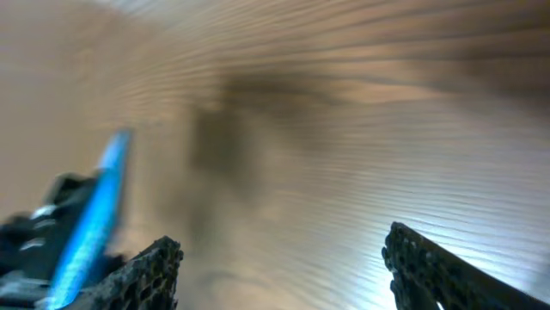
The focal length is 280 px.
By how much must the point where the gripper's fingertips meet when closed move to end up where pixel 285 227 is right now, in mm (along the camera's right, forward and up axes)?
(13, 170, -36)

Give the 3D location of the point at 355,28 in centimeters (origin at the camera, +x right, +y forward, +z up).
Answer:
(6.4, 21.4, 9.6)

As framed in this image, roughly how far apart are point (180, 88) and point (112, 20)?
1.125 feet

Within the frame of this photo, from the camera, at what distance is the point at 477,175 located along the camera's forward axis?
16.3cm

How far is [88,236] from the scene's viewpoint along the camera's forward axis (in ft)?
0.61

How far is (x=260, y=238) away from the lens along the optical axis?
28.8cm

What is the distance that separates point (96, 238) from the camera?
0.19 meters

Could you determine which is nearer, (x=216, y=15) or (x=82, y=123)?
(x=216, y=15)

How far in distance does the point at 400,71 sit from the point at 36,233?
0.946 feet

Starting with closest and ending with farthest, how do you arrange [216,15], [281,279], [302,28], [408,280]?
[408,280]
[302,28]
[281,279]
[216,15]

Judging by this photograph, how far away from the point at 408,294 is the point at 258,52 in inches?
10.14

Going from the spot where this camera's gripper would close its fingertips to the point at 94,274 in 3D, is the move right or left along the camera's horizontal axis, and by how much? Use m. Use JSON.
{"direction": "left", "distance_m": 0.120}

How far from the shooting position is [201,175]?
1.187 ft

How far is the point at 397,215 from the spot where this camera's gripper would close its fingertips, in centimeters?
13.3

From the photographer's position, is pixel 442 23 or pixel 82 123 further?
pixel 82 123

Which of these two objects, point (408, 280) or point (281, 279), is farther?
point (281, 279)

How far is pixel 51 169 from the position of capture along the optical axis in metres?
0.70

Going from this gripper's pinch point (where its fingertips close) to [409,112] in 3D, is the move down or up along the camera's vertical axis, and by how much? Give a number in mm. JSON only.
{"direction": "up", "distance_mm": 63}

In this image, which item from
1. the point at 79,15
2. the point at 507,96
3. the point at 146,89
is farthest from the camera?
the point at 79,15

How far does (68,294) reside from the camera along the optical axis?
0.565 ft

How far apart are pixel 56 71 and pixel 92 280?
725mm

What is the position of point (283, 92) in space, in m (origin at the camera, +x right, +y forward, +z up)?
(0.010, 0.265, 0.058)

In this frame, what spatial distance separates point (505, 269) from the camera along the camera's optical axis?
0.15 meters

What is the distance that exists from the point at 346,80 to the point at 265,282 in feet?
0.69

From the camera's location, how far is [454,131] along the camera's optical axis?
6.71 inches

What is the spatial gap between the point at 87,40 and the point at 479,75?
0.85m

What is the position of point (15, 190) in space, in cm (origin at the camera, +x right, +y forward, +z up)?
(-61.5, 66.2, -8.9)
